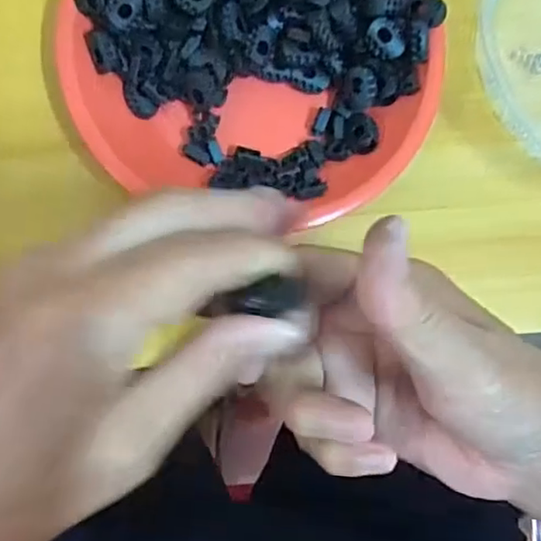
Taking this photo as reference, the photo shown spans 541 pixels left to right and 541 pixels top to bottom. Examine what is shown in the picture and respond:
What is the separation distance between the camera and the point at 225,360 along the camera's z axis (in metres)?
0.188

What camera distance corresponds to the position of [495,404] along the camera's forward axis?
20.1 cm

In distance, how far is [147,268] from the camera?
6.75 inches

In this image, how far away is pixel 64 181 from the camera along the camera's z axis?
1.146 feet

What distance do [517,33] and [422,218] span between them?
11.9cm

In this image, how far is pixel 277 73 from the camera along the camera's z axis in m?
0.336

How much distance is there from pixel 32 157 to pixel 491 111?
260 millimetres

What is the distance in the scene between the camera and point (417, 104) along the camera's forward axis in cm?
33.1

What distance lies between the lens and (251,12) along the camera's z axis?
0.323m

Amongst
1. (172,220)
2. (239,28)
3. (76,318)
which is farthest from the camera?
(239,28)

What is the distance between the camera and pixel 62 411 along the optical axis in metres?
0.158

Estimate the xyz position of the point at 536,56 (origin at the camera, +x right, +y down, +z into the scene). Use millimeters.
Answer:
(150, -122, 366)

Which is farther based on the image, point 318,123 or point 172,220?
point 318,123

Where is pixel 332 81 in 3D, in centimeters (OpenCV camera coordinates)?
(3.3, -10.1, 33.6)

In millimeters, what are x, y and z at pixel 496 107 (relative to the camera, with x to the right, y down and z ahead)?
(125, -91, 359)

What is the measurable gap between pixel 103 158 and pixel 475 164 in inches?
8.14

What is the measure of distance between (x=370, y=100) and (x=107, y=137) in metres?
0.139

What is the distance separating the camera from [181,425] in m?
0.184

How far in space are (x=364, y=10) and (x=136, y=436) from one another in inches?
9.83

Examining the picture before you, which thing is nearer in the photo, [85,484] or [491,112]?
[85,484]

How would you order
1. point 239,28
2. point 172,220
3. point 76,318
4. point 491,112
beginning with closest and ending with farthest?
1. point 76,318
2. point 172,220
3. point 239,28
4. point 491,112

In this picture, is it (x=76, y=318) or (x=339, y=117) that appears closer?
(x=76, y=318)
